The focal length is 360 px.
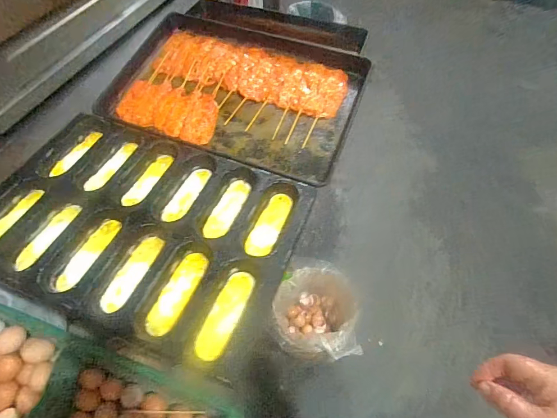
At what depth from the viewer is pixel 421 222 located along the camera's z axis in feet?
5.493

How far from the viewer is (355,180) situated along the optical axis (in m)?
1.760

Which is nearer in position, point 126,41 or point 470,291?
point 126,41

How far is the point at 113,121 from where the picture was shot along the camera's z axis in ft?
2.864

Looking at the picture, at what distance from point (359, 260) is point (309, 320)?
1.353ft

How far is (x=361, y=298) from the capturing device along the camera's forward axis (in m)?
1.419

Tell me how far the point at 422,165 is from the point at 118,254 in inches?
60.78

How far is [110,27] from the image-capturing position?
1.157 m

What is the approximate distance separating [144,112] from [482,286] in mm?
1441

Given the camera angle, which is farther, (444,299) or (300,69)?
(444,299)

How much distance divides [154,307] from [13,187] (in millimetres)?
426

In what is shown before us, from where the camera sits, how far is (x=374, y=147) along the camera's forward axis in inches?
68.48

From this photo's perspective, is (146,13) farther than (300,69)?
Yes

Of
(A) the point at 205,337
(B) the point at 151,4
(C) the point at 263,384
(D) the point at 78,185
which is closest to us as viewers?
(A) the point at 205,337

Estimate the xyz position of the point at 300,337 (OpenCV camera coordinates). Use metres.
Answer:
(0.064, 0.385, 1.068)

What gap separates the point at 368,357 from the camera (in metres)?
1.329

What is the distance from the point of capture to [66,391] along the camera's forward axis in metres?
0.632

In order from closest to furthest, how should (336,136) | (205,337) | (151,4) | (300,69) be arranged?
(205,337) → (336,136) → (300,69) → (151,4)

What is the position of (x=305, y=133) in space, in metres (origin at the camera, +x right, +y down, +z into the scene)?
(0.066, -0.183, 0.864)

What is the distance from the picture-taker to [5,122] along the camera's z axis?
0.879 meters

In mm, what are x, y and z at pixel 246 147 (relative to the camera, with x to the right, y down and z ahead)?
(-78, -148, 854)

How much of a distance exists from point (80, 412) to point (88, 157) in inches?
20.61

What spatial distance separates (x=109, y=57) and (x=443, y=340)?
152.9cm
